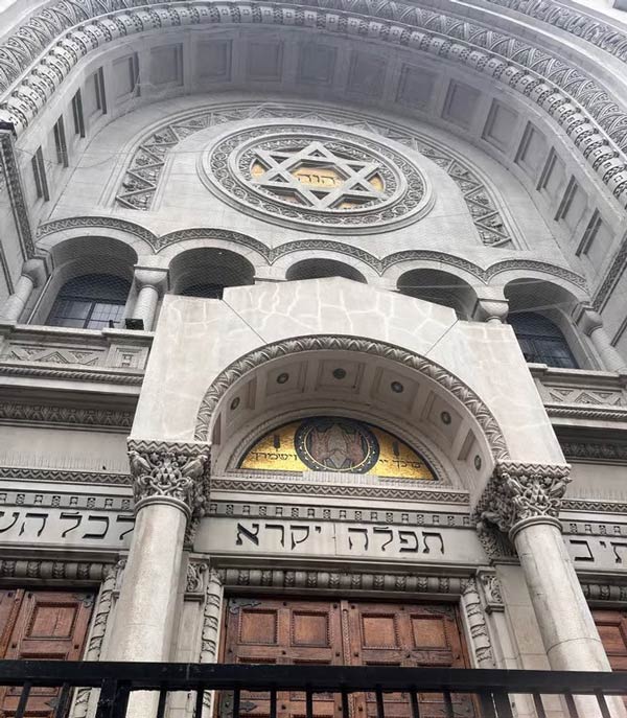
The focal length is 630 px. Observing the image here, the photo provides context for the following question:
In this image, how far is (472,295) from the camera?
1138cm

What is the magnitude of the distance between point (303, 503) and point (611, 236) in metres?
8.05

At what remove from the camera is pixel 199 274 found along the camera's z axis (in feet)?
37.5

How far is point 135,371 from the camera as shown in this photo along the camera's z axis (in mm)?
7973

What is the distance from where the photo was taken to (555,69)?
14.0 m

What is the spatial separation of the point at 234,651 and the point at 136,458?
2.23m

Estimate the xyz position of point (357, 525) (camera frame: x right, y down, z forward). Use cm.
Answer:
(52, 193, 726)

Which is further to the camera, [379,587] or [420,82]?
[420,82]

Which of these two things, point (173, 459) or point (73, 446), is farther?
point (73, 446)

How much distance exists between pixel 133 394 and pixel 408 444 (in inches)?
144

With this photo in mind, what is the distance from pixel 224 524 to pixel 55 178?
26.5ft

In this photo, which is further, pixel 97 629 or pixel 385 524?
pixel 385 524

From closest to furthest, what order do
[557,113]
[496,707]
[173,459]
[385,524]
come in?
[496,707] < [173,459] < [385,524] < [557,113]

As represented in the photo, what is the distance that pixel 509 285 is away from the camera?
11898 millimetres

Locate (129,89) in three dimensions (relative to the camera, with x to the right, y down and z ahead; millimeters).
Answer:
(-4382, -6406, 14852)

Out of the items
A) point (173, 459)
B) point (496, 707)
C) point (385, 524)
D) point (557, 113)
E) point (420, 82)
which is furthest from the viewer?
point (420, 82)

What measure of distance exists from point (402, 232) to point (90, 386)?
728 centimetres

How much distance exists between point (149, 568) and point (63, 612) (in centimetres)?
193

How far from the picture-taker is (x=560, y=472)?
6.51m

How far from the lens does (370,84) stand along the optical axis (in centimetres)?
1683

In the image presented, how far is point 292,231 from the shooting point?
12.1m

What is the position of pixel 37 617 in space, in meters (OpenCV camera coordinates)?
(-2.83, 2.64, 6.40)

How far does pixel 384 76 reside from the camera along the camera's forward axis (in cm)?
1664
